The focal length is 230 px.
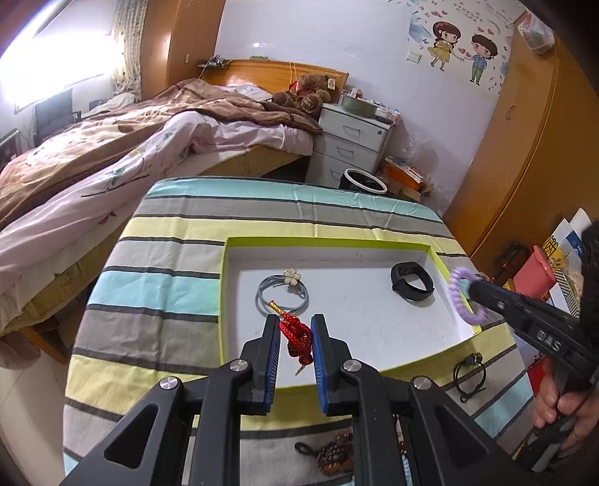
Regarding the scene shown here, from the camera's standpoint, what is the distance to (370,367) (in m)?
0.08

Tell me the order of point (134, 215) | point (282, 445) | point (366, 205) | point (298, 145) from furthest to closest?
point (298, 145)
point (366, 205)
point (134, 215)
point (282, 445)

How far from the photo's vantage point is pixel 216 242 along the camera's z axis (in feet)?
0.87

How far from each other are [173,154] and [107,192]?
232mm

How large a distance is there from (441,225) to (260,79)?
187.6 centimetres

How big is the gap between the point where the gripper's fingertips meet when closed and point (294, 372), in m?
0.07

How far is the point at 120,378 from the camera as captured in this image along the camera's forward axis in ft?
0.42

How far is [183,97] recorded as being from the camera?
129.9cm

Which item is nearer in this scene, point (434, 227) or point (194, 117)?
point (434, 227)

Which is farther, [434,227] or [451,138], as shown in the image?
[451,138]

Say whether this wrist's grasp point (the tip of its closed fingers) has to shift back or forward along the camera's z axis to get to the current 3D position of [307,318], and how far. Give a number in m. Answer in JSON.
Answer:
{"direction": "forward", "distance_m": 0.084}

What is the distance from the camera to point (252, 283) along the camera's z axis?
0.756 ft

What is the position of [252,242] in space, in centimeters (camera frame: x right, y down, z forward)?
(-4.7, -2.1, 23.7)

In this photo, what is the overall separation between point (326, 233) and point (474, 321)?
0.22m

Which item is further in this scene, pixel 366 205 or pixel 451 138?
pixel 451 138

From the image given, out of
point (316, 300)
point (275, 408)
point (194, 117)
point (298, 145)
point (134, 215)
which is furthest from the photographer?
point (298, 145)

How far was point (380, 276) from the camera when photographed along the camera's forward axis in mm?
274

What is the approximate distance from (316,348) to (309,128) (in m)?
1.28

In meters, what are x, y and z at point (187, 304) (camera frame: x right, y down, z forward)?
(-0.104, 0.040, 0.198)

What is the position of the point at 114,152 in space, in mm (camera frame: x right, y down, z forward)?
(-609, -364, 521)

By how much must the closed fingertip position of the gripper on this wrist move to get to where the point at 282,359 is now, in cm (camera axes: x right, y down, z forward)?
(-1.2, 4.8, 5.1)

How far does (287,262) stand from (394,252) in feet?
0.48

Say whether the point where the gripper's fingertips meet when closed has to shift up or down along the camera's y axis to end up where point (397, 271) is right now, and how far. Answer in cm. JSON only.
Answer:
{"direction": "up", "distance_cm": 2.3}

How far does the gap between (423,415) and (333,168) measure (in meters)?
1.39

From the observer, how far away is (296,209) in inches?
13.49

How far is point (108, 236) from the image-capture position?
1.494 ft

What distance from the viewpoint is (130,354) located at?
0.14 meters
